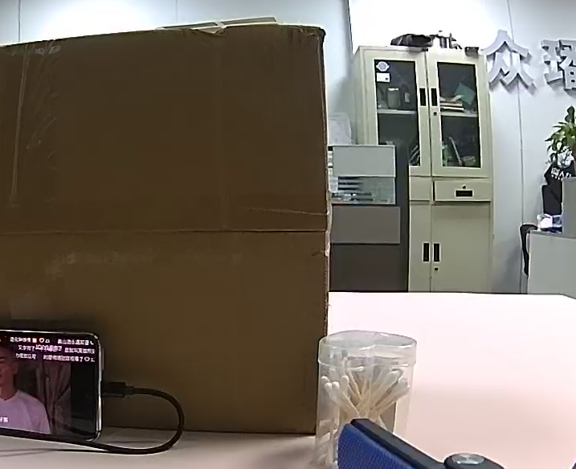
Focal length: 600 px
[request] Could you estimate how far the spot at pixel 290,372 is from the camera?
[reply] About 40.6cm.
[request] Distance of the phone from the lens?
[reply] Roughly 38.2cm.
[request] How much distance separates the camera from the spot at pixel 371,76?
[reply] About 381.5cm.
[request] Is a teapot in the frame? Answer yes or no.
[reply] no
